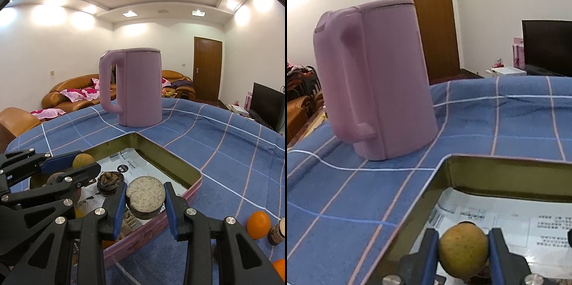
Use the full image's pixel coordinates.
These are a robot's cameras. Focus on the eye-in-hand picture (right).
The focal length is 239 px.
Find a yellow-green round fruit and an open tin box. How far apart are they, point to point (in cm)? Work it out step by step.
Yellow-green round fruit: at (463, 248), depth ≈ 10.6 cm
Open tin box: at (524, 168), depth ≈ 20.6 cm
Difference in the image plane ≈ 6.7 cm
Depth difference = 20.6 - 10.6 = 10.0 cm
Total distance = √(difference in the image plane² + depth difference²) = √(6.7² + 10.0²) = 12.0 cm
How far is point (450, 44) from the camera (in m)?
3.885
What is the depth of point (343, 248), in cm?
19.3
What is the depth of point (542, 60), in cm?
174.9
